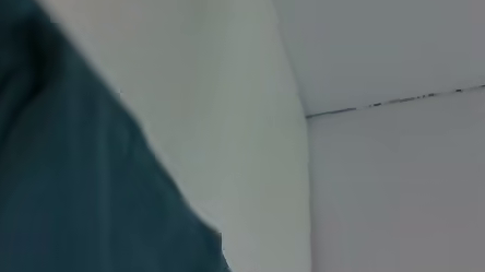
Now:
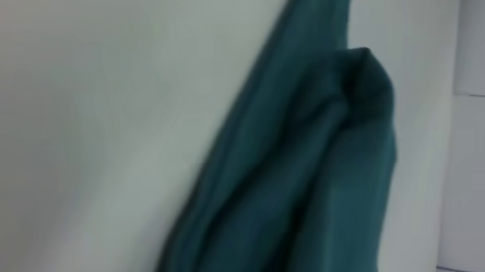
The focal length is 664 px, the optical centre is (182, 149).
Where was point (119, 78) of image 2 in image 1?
out of view
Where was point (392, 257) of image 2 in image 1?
[232, 136]
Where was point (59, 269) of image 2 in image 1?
out of view
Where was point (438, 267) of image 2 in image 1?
[307, 116]
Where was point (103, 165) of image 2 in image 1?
out of view
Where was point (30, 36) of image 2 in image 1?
out of view
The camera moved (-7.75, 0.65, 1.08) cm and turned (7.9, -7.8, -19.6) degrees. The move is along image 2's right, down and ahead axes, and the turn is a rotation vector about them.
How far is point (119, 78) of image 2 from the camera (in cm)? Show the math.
Same point in image 1: out of view, so can't triangulate
Estimated depth ~ 16.2 cm
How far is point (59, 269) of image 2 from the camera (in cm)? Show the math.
Same point in image 1: out of view, so can't triangulate
Estimated depth ~ 15.0 cm
